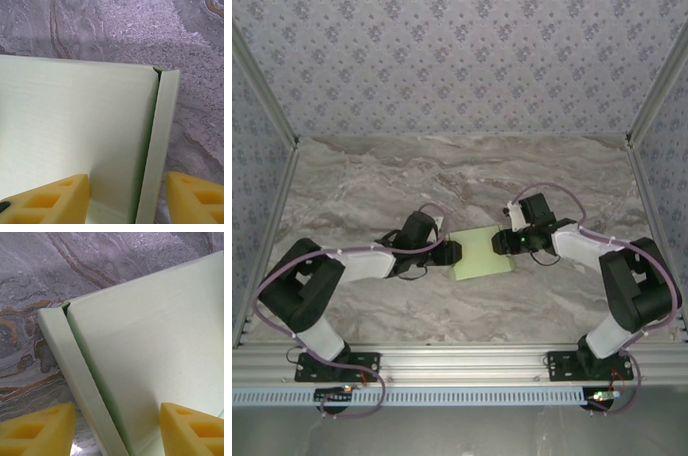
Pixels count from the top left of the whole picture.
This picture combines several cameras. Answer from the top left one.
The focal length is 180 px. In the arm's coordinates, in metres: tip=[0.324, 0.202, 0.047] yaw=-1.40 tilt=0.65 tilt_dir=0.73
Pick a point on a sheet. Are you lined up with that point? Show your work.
Sheet: at (59, 121)
Where the gripper would land if it went straight down: (127, 181)
Error right in the picture: about -0.035 m
Error up in the picture: about 0.032 m
Picture right, in the arm's axes = (cos(yaw), sin(yaw)) = (cos(-1.40), sin(-1.40)) = (0.170, -0.985)
Picture up, in the arm's axes = (-sin(yaw), cos(yaw)) = (0.985, 0.170)
Move = error right * picture right + error up * picture up = -0.035 * (0.170, -0.985) + 0.032 * (0.985, 0.170) = (0.026, 0.040) m
New position = tip + move = (0.324, 0.202) + (0.026, 0.040) = (0.350, 0.242) m
Length of the move = sqrt(0.026^2 + 0.040^2) = 0.048 m
Lined up (within 0.02 m)? 0.048 >= 0.02, so no
